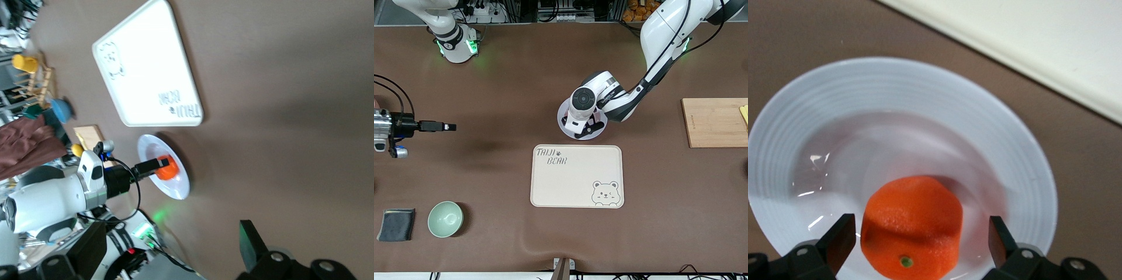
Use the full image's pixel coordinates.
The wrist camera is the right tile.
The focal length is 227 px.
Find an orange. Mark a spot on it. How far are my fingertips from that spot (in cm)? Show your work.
Where the fingertips would meet: at (922, 227), depth: about 16.4 cm
Orange: at (912, 225), depth: about 13.0 cm
Ahead = object depth - fingertip depth = 13.0 - 16.4 = -3.4 cm
Right of the fingertips: about -0.4 cm
Down from the fingertips: about -1.4 cm
Straight-line distance = sqrt(ahead^2 + right^2 + down^2) = sqrt((-3.4)^2 + (-0.4)^2 + (-1.4)^2) = 3.7 cm
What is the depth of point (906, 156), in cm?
16.6
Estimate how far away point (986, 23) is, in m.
0.131
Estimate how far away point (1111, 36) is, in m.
0.127
